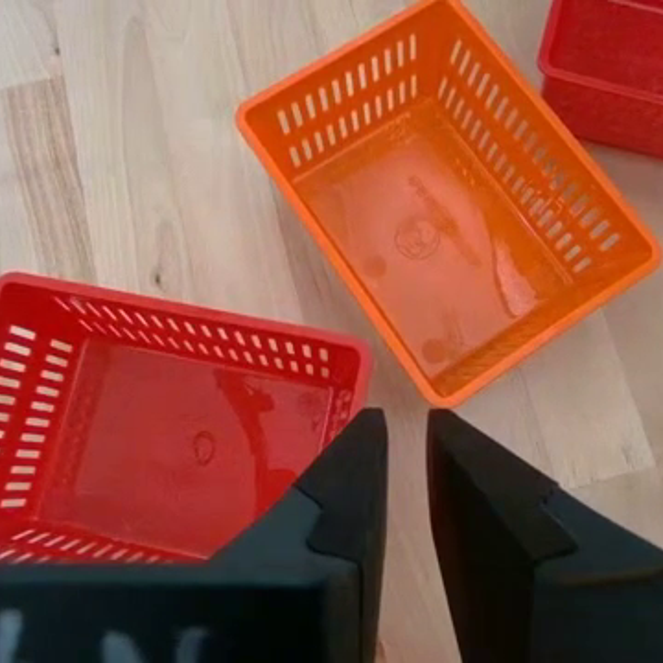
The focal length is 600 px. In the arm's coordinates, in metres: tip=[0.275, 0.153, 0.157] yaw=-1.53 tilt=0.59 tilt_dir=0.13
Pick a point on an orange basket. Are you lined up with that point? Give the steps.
Orange basket: at (481, 236)
Spot straight below the gripper: (402, 454)
Error right in the picture ≈ 0.041 m
Error up in the picture ≈ 0.105 m
Picture right, in the arm's axes = (cos(yaw), sin(yaw)) = (cos(-1.53), sin(-1.53)) = (0.041, -0.999)
Picture up, in the arm's axes = (-sin(yaw), cos(yaw)) = (0.999, 0.041)
Move = error right × picture right + error up × picture up = 0.041 × (0.041, -0.999) + 0.105 × (0.999, 0.041) = (0.107, -0.037) m
New position = tip + move = (0.275, 0.153) + (0.107, -0.037) = (0.382, 0.116) m
Length of the move = √(0.107² + (-0.037)²) = 0.113 m
Lined up (within 0.02 m)? 0.113 ≥ 0.02, so no
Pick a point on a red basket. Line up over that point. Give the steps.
Red basket: at (150, 411)
Spot straight below the gripper: (402, 454)
Error right in the picture ≈ -0.116 m
Error up in the picture ≈ 0.019 m
Picture right, in the arm's axes = (cos(yaw), sin(yaw)) = (cos(-1.53), sin(-1.53)) = (0.041, -0.999)
Picture up, in the arm's axes = (-sin(yaw), cos(yaw)) = (0.999, 0.041)
Move = error right × picture right + error up × picture up = -0.116 × (0.041, -0.999) + 0.019 × (0.999, 0.041) = (0.014, 0.117) m
New position = tip + move = (0.275, 0.153) + (0.014, 0.117) = (0.289, 0.270) m
Length of the move = √(0.014² + 0.117²) = 0.118 m
Lined up before the move (within 0.02 m)? 0.118 ≥ 0.02, so no
